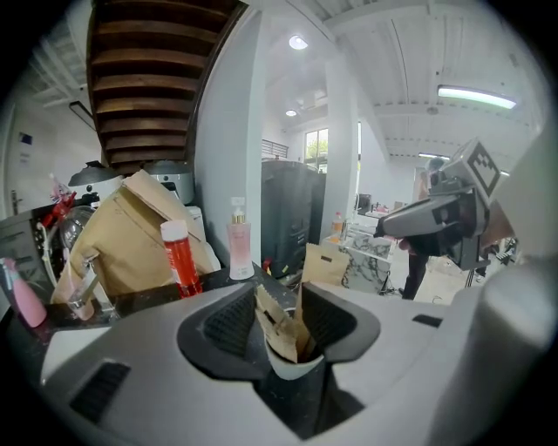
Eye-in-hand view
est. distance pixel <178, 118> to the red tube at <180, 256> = 198.4 cm.
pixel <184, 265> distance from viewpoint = 26.2 cm.
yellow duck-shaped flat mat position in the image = Not in the image.
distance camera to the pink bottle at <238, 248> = 37.1 cm.
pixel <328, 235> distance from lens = 132.4 cm.
